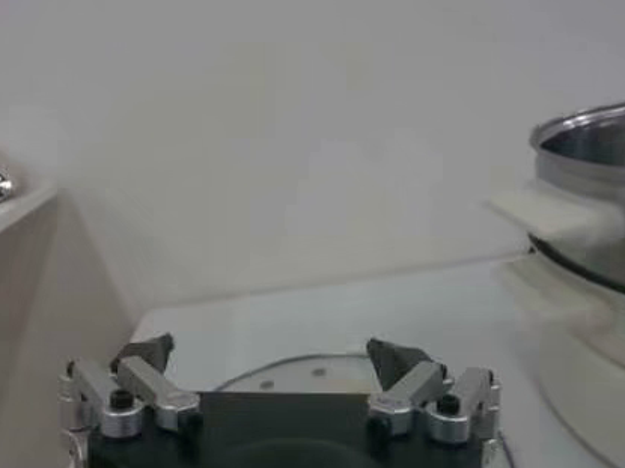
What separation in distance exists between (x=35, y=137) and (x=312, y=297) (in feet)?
1.378

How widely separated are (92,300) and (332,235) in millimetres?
358

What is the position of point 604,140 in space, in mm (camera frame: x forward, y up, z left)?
(440, 78, -241)

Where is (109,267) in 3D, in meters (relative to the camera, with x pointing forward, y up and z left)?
(0.674, -0.047, 0.289)

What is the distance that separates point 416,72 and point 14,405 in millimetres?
773

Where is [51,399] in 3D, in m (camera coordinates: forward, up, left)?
(0.741, -0.262, 0.412)

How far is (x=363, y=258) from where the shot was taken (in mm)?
692

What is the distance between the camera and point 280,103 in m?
0.616

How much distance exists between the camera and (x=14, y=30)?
1.845 feet

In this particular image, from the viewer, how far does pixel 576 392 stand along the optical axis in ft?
1.266

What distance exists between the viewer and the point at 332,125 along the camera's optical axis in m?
0.630

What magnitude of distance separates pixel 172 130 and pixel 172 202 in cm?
9.7

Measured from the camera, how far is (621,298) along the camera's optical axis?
31.6 centimetres

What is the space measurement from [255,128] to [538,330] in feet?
1.284

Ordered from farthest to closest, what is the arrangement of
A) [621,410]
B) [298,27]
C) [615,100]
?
1. [615,100]
2. [298,27]
3. [621,410]

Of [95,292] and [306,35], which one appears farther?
[95,292]

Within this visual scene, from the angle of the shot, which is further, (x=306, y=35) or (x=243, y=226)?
(x=243, y=226)

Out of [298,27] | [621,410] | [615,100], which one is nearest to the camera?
[621,410]

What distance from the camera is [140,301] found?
0.695 m

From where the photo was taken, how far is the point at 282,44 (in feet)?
1.945

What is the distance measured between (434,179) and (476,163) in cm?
5.5

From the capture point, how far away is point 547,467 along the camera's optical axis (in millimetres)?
384
